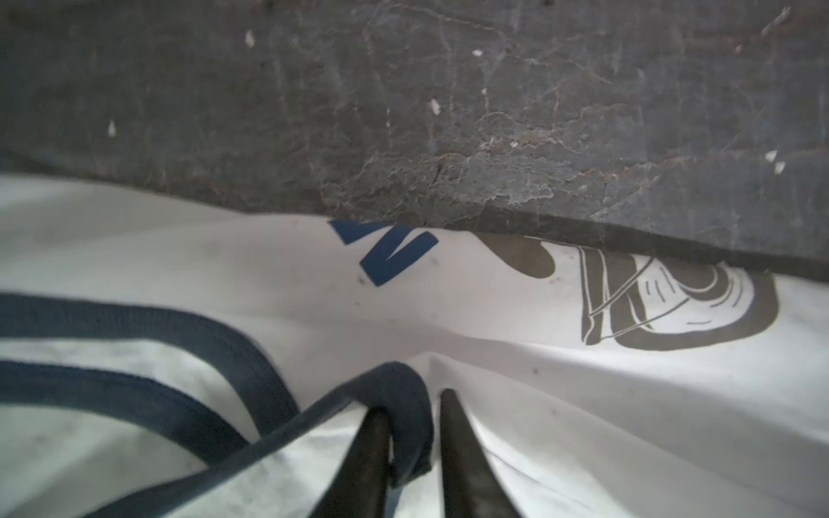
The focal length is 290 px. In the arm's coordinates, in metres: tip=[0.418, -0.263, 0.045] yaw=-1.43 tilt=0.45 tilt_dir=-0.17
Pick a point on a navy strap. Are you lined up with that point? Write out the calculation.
Navy strap: at (390, 387)
Where the gripper would land: (413, 416)
Error right in the picture ≈ -0.008 m
Error up in the picture ≈ 0.011 m
Picture right, in the arm's axes = (cos(yaw), sin(yaw)) = (cos(-1.43), sin(-1.43)) = (0.140, -0.990)
Picture up, in the arm's axes = (-sin(yaw), cos(yaw)) = (0.990, 0.140)
Move = error right · picture right + error up · picture up = -0.008 · (0.140, -0.990) + 0.011 · (0.990, 0.140) = (0.010, 0.009) m
Target = tip + move = (0.418, -0.263) + (0.010, 0.009) = (0.428, -0.254) m
Distance to move = √(0.010² + 0.009²) = 0.013 m
Lined up (within 0.02 m)? 0.013 < 0.02, so yes
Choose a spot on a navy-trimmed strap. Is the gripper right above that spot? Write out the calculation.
Navy-trimmed strap: at (131, 398)
Where the gripper would land: (413, 416)
Error right in the picture ≈ -0.098 m
Error up in the picture ≈ 0.003 m
Picture right, in the arm's axes = (cos(yaw), sin(yaw)) = (cos(-1.43), sin(-1.43)) = (0.140, -0.990)
Picture up, in the arm's axes = (-sin(yaw), cos(yaw)) = (0.990, 0.140)
Move = error right · picture right + error up · picture up = -0.098 · (0.140, -0.990) + 0.003 · (0.990, 0.140) = (-0.011, 0.097) m
Target = tip + move = (0.418, -0.263) + (-0.011, 0.097) = (0.407, -0.166) m
Distance to move = √((-0.011)² + 0.097²) = 0.098 m
Lined up (within 0.02 m)? 0.098 ≥ 0.02, so no
